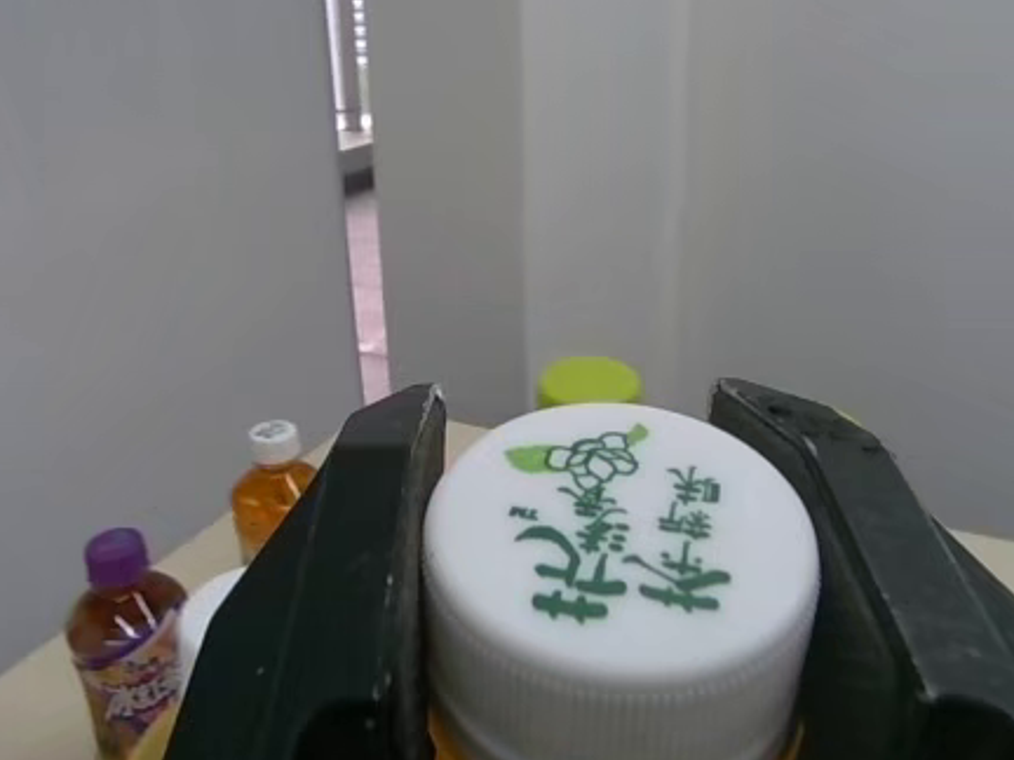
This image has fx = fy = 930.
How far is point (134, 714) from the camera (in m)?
0.46
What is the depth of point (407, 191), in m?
0.99
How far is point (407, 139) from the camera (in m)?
0.97
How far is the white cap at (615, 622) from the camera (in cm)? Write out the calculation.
True size ≈ 2.8 cm
Endpoints: (428, 622), (810, 622)
Apparent size = 810 - 428 = 382 px
Distance from the camera = focal length * true size / apparent size = 930 * 2.8 / 382 = 6.8 cm
